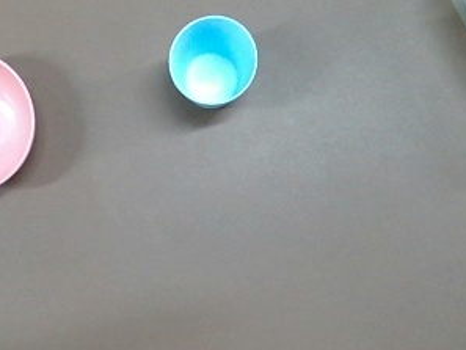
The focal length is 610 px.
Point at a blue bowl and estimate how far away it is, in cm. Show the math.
Position in the image: (214, 54)
Endpoints: (213, 16), (213, 107)
Span in pixels = 107 − 16 = 91 px
Physical span ≈ 8.7 cm
Distance from the camera = focal length × physical span ÷ span in pixels = 610 × 8.7 ÷ 91 = 58.3 cm
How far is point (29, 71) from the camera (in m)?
0.618
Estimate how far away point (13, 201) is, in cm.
63.0
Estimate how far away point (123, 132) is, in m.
0.616
